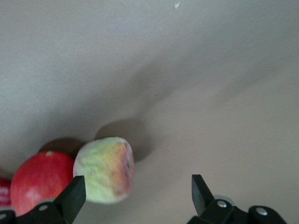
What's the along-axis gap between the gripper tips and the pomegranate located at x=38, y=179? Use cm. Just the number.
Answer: 2.5
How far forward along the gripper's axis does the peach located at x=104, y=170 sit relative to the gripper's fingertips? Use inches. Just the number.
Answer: 1.3
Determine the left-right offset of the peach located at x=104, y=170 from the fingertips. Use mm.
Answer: left 39
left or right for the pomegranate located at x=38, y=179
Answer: left
